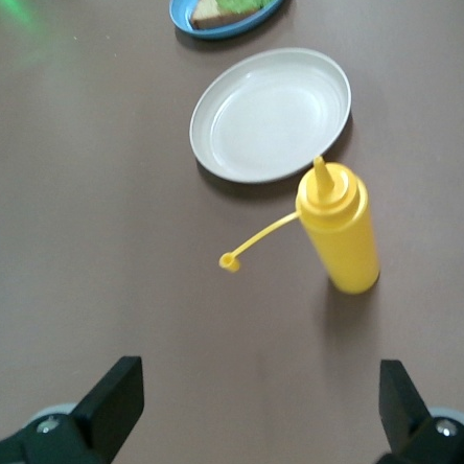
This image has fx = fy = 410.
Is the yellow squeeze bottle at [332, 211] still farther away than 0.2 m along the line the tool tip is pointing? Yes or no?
No
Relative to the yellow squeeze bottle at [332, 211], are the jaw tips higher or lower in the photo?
Lower
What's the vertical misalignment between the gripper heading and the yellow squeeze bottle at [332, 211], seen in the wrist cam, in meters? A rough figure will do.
Up by 0.06 m
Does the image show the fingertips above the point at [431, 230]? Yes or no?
No
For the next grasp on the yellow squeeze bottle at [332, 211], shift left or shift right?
Right
